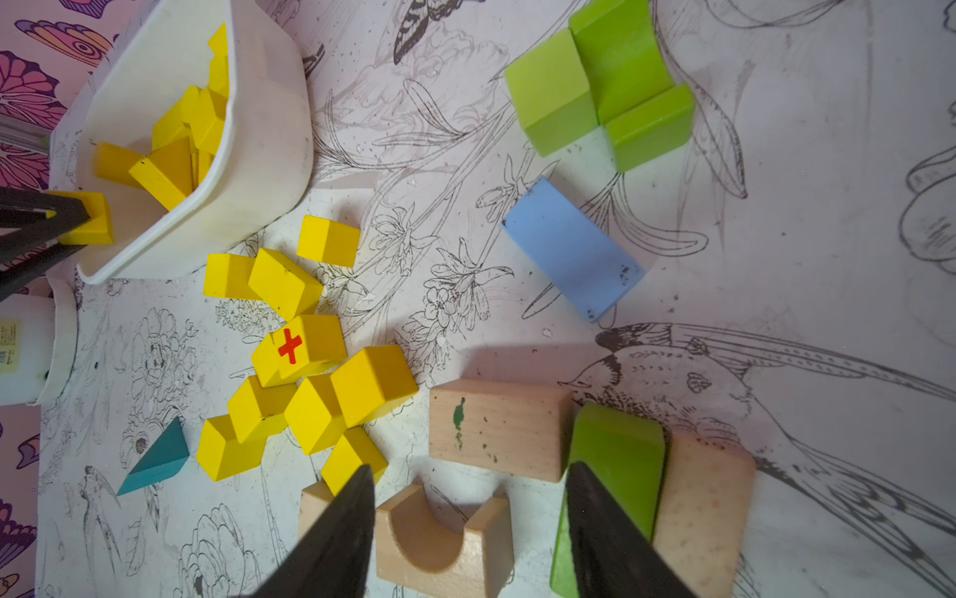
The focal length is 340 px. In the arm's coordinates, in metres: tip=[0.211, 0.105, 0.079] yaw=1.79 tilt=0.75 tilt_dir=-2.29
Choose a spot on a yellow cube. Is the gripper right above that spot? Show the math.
Yellow cube: at (373, 380)
Spot straight below the gripper: (524, 443)
Error right in the image ≈ -0.079 m
Error up in the image ≈ 0.018 m
Image right, in the arm's axes = (cos(yaw), sin(yaw)) = (cos(1.79), sin(1.79)) = (-0.217, 0.976)
Image up, in the arm's axes = (-sin(yaw), cos(yaw)) = (-0.976, -0.217)
Move = error right × image right + error up × image up = -0.079 × (-0.217, 0.976) + 0.018 × (-0.976, -0.217) = (0.000, -0.081) m
Goal = tip + move = (0.211, 0.105) + (0.000, -0.081) = (0.211, 0.024) m
Distance to move = √(0.000² + (-0.081)²) = 0.081 m
Lined up (within 0.02 m)? 0.081 ≥ 0.02, so no
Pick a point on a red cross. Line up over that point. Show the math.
Red cross: at (287, 350)
Spot straight below the gripper: (524, 443)
Error right in the image ≈ -0.149 m
Error up in the image ≈ 0.031 m
Image right, in the arm's axes = (cos(yaw), sin(yaw)) = (cos(1.79), sin(1.79)) = (-0.217, 0.976)
Image up, in the arm's axes = (-sin(yaw), cos(yaw)) = (-0.976, -0.217)
Move = error right × image right + error up × image up = -0.149 × (-0.217, 0.976) + 0.031 × (-0.976, -0.217) = (0.002, -0.152) m
Goal = tip + move = (0.211, 0.105) + (0.002, -0.152) = (0.213, -0.047) m
Distance to move = √(0.002² + (-0.152)²) = 0.152 m
Lined up before moving (within 0.02 m)? 0.152 ≥ 0.02, so no
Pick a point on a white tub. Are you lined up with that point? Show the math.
White tub: at (257, 179)
Spot straight below the gripper: (524, 443)
Error right in the image ≈ -0.169 m
Error up in the image ≈ 0.130 m
Image right, in the arm's axes = (cos(yaw), sin(yaw)) = (cos(1.79), sin(1.79)) = (-0.217, 0.976)
Image up, in the arm's axes = (-sin(yaw), cos(yaw)) = (-0.976, -0.217)
Move = error right × image right + error up × image up = -0.169 × (-0.217, 0.976) + 0.130 × (-0.976, -0.217) = (-0.090, -0.193) m
Goal = tip + move = (0.211, 0.105) + (-0.090, -0.193) = (0.121, -0.088) m
Distance to move = √((-0.090)² + (-0.193)²) = 0.213 m
Lined up (within 0.02 m)? 0.213 ≥ 0.02, so no
